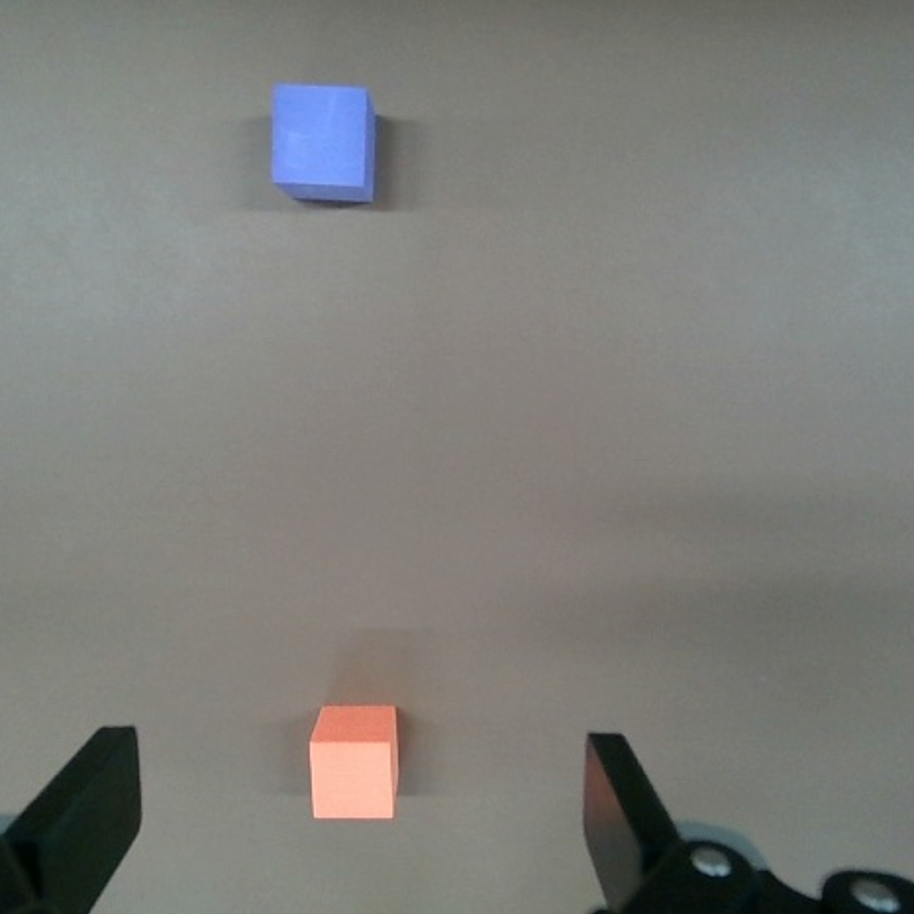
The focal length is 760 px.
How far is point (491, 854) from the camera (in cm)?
63.6
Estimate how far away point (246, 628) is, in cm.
60.5
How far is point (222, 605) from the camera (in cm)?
60.2
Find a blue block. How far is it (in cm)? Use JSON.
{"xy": [324, 122], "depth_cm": 47.4}
